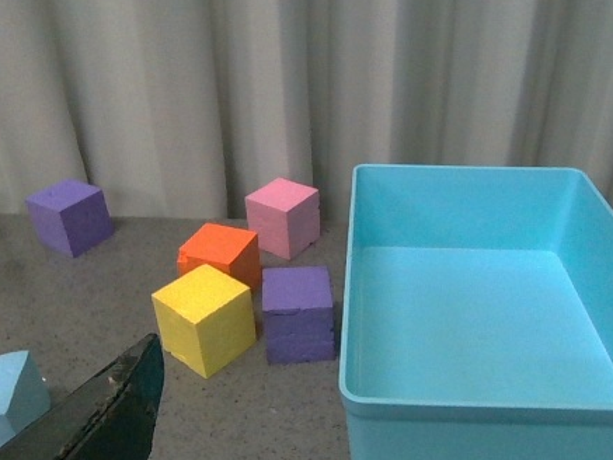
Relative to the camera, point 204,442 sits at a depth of 421 mm.
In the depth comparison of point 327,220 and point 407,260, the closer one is point 407,260.
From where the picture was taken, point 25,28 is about 612 mm away.
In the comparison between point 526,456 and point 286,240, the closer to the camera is point 526,456.
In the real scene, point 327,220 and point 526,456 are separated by 455 mm, point to point.
